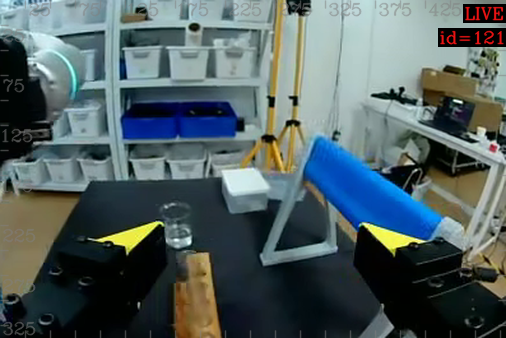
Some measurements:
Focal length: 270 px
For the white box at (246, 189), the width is 11.9 cm.
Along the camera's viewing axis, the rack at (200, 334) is 24.8 cm out.
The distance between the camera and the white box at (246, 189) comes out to 66.0 cm.
